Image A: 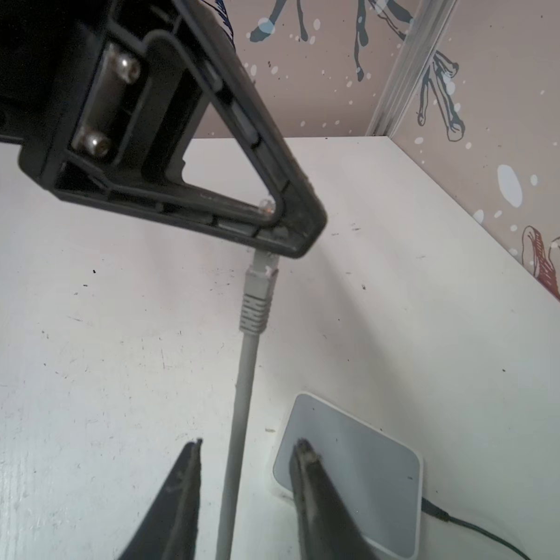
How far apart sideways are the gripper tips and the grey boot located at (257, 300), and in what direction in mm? Just about 5 millimetres to the right.
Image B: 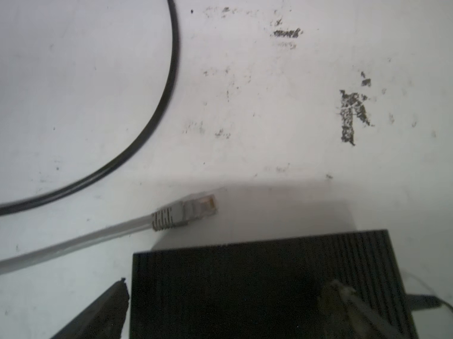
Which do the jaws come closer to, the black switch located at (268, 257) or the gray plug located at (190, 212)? Go with the black switch.
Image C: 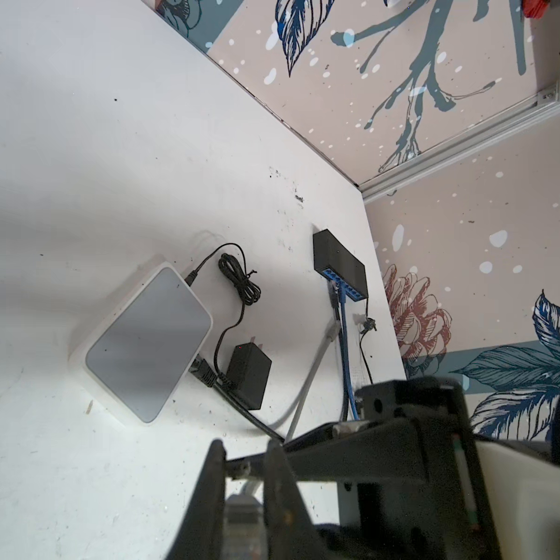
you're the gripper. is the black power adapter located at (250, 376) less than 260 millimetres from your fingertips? yep
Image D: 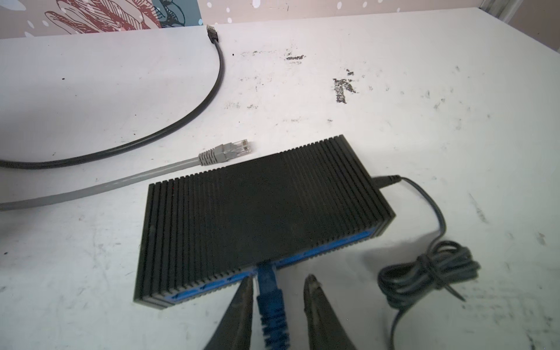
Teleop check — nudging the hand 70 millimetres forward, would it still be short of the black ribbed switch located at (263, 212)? nope
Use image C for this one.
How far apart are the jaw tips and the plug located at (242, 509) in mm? The gap is 20 millimetres.
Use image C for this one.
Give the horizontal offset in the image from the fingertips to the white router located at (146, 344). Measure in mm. For the white router located at (146, 344): 68 millimetres to the left.
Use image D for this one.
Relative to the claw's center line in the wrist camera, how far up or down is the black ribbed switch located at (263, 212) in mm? Jog 14 millimetres up.
